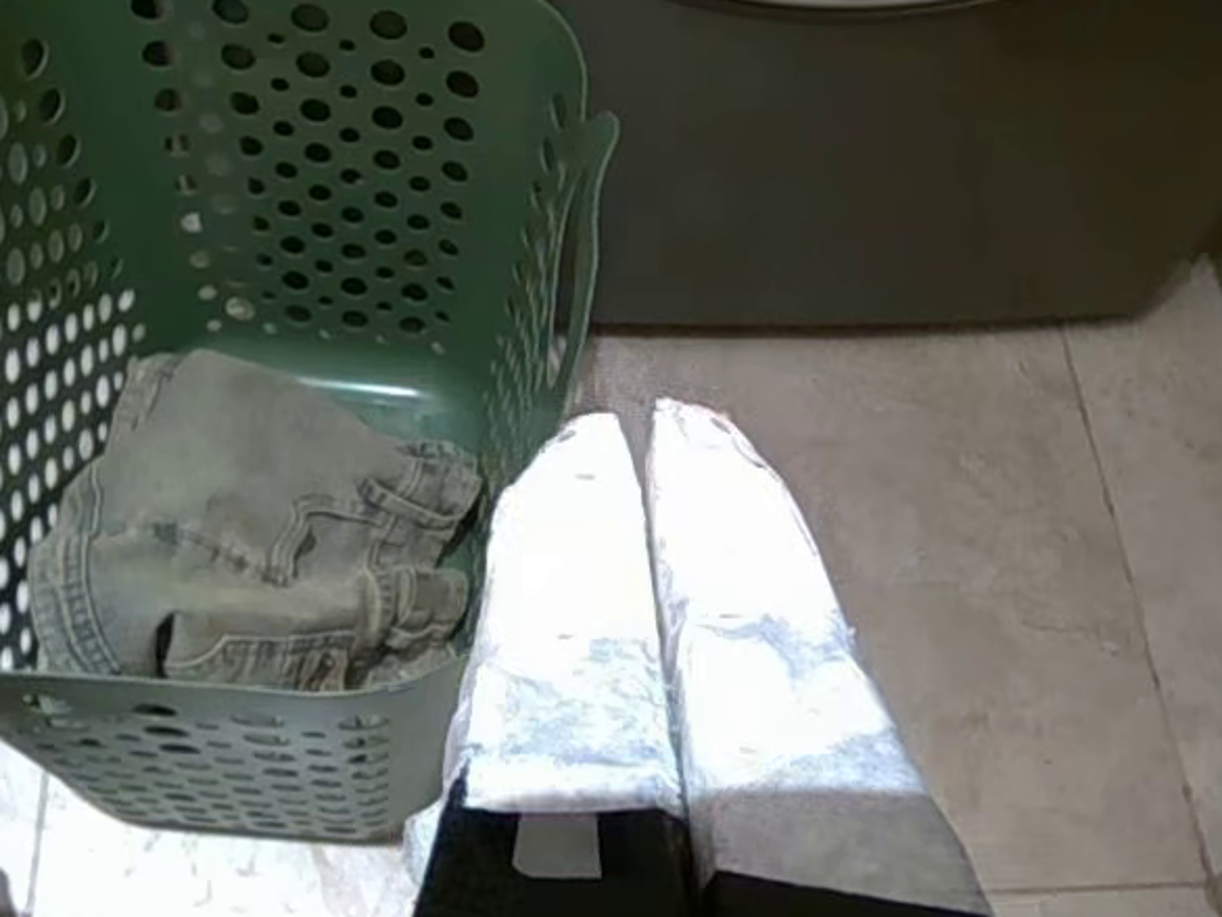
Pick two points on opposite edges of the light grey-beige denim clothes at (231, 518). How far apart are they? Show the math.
Actual span ≈ 23.0 cm
Edge pixels: (59, 506), (465, 536)
Span in pixels = sqrt((465 - 59)^2 + (536 - 506)^2) = 407 px
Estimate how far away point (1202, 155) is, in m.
0.790
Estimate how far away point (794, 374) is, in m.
0.913
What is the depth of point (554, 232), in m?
0.639
